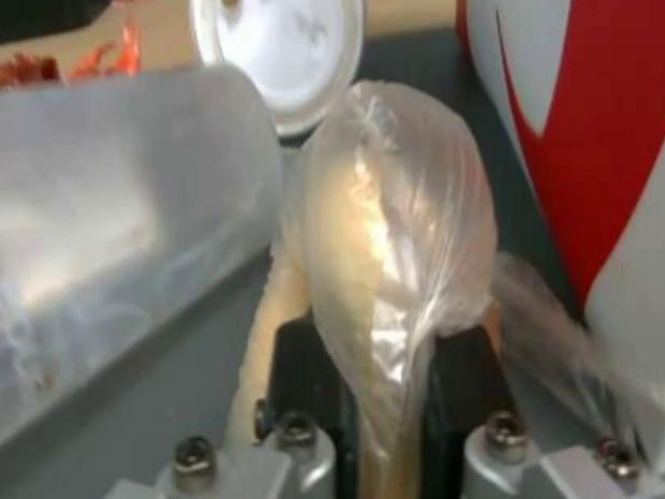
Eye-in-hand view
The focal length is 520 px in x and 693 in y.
The distance from the camera to the point at [264, 3] is 264 mm.
The distance from the camera to the point at [132, 421] is 160 mm.
The distance from the camera to the point at [45, 204] is 135 mm.
The distance from the camera to the point at [526, 253] is 195 mm.
The distance from the camera to the point at [559, 424] is 143 mm.
The distance from the camera to the point at [333, 479] is 85 mm.
